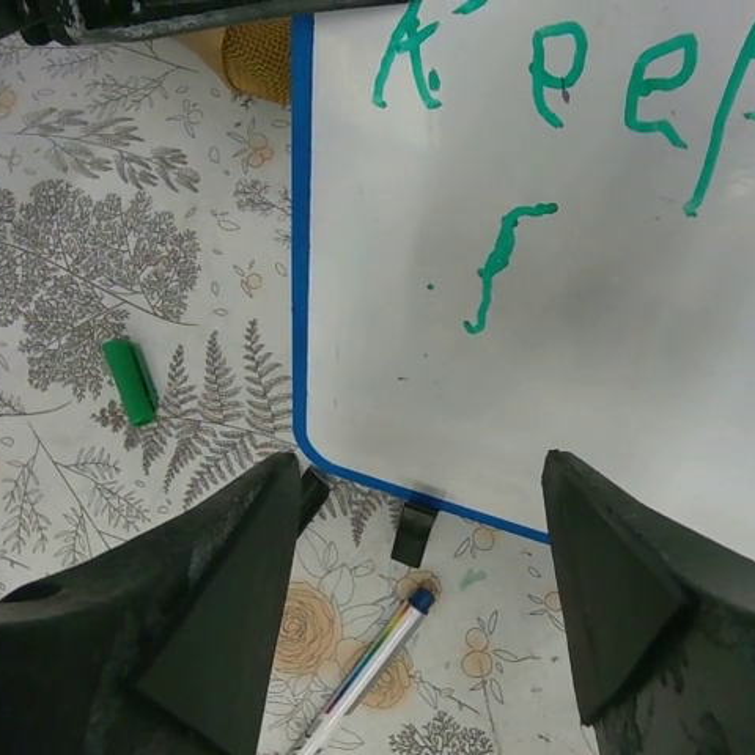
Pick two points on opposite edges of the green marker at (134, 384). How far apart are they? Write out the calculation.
Physical size ~ 4.1 cm
Opposite edges: (119, 340), (147, 422)
Size in the image = sqrt((147 - 119)**2 + (422 - 340)**2) = 87 px
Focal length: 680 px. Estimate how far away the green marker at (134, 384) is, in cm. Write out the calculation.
Distance from the camera = focal length * physical size / size in the image = 680 * 4.1 / 87 = 32.0 cm
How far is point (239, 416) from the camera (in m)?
0.313
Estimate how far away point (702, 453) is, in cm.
22.0
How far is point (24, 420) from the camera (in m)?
0.323
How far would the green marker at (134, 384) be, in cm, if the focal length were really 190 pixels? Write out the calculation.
Distance from the camera = focal length * physical size / size in the image = 190 * 4.1 / 87 = 9.0 cm
